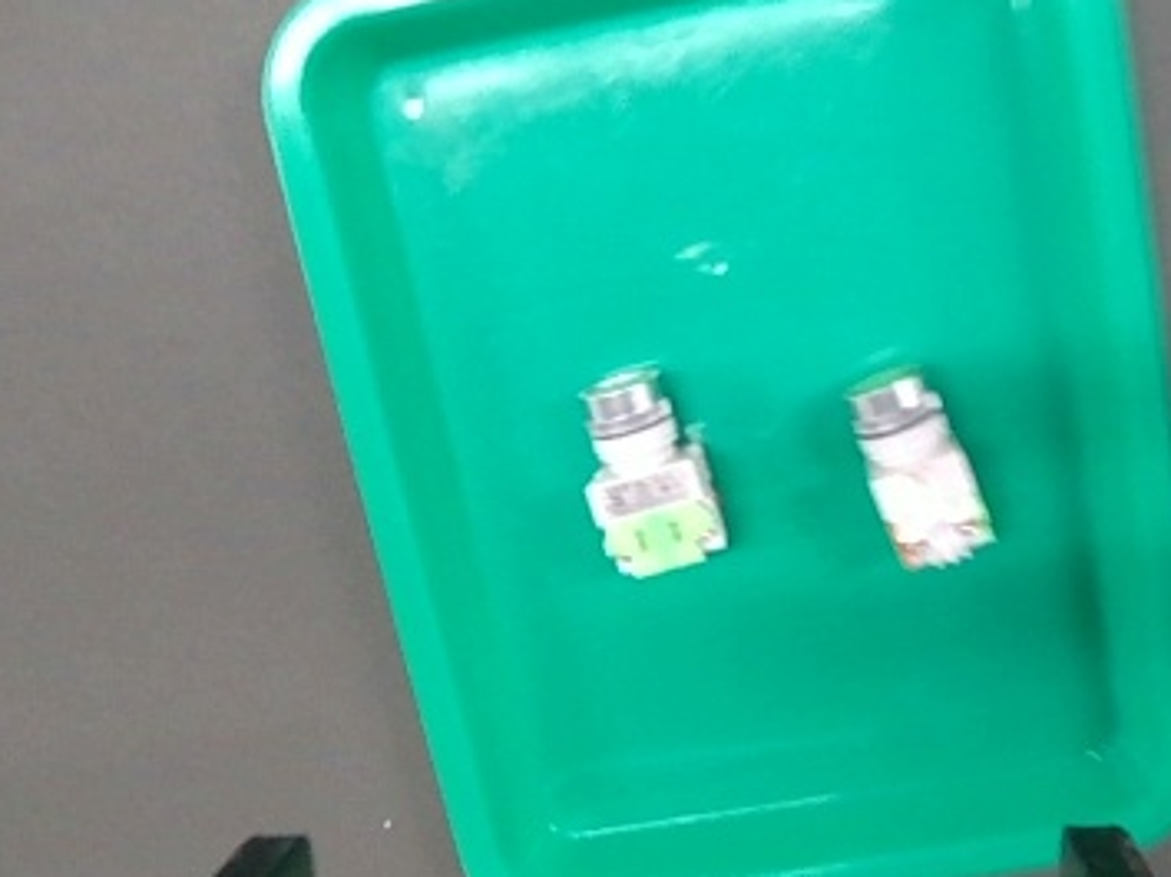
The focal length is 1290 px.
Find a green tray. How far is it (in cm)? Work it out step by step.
Position in the image: (788, 143)
Edge pixels: (360, 488), (1158, 328)
Size in pixels = sqrt((1158 - 360)^2 + (488 - 328)^2) = 814 px
Actual size ≈ 26.3 cm
Depth = focal length * actual size / size in pixels = 1290 * 26.3 / 814 = 41.7 cm
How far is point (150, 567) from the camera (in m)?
0.46
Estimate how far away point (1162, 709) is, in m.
0.43
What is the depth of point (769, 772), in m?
0.47
